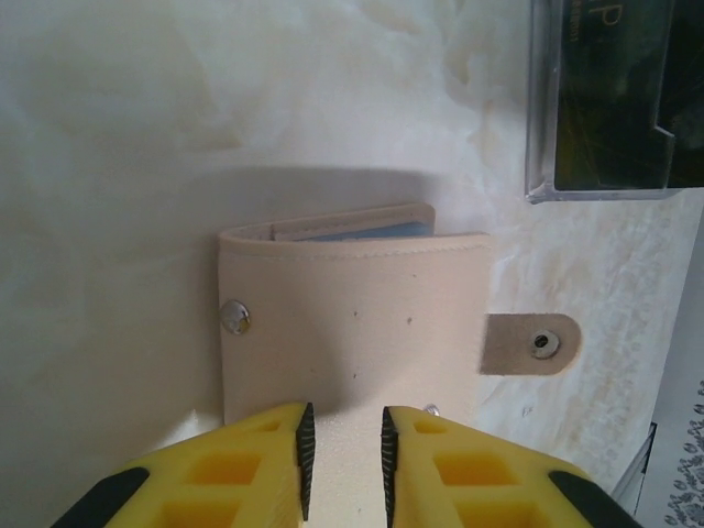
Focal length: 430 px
Prompt: what is distance between pixel (227, 364) and pixel (547, 99)
Options: 75 centimeters | 16 centimeters | 35 centimeters
Response: 16 centimeters

Prompt: What depth would a depth sensor at the camera report for pixel (252, 268)?
Options: 16 centimeters | 8 centimeters | 32 centimeters | 63 centimeters
Response: 8 centimeters

Prompt: Estimate the camera's range to pixel (547, 99).
Options: 17 centimeters | 8 centimeters
Response: 17 centimeters

Prompt: I want to know how far pixel (40, 309) is from the camera.
Options: 7 centimeters | 14 centimeters
Response: 7 centimeters

Prompt: Of pixel (703, 118) and pixel (266, 95), is the latter farther from the camera?
Options: Yes | No
Response: No

Prompt: Estimate depth: pixel (315, 371).
Options: 9 centimeters | 17 centimeters | 5 centimeters
Response: 9 centimeters

